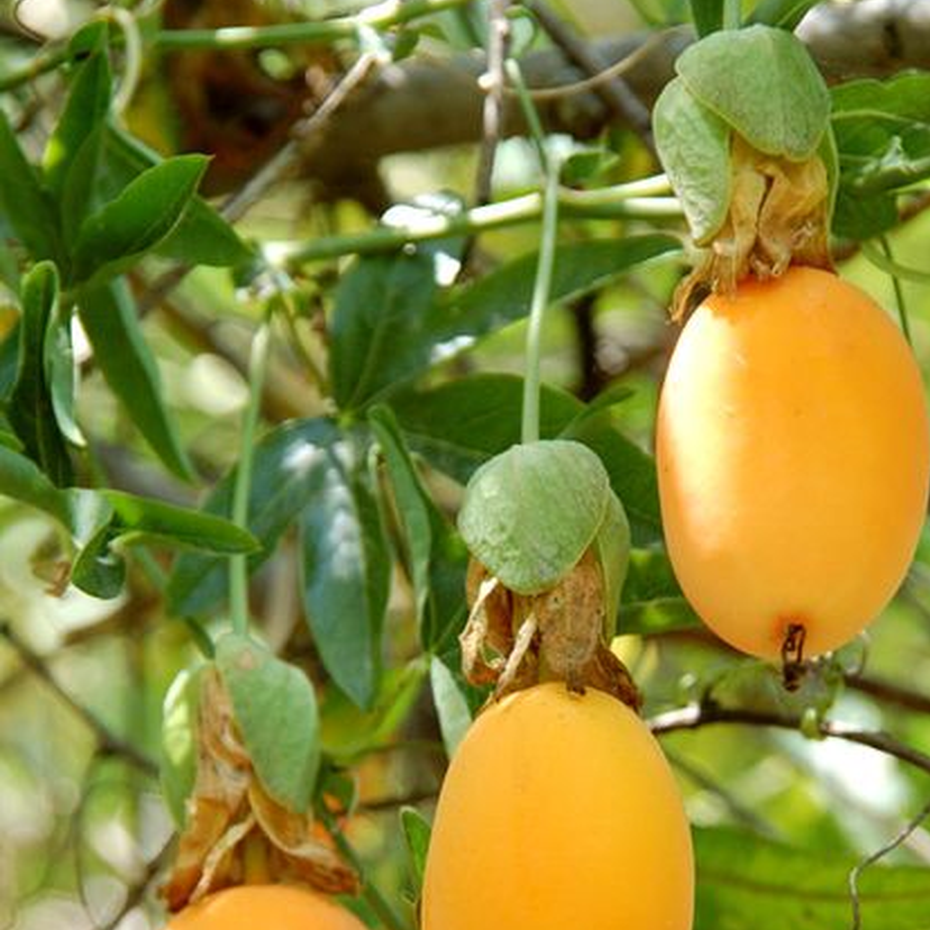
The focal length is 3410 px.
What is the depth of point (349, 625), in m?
0.538
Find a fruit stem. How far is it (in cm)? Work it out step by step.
Pixel: (245, 475)
Edges: (234, 630), (266, 315)
Span in the image = sqrt((266 - 234)**2 + (630 - 315)**2) = 317 px
True span ~ 4.7 cm
Depth = focal length * true span / span in the image = 3410 * 4.7 / 317 = 50.6 cm
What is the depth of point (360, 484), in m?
0.554
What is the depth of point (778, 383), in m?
0.429
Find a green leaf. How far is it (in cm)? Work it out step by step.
Pixel: (347, 571)
Edges: (338, 441), (358, 706)
Span in the image = sqrt((358 - 338)**2 + (706 - 441)**2) = 266 px
True span ~ 4.2 cm
Depth = focal length * true span / span in the image = 3410 * 4.2 / 266 = 53.8 cm
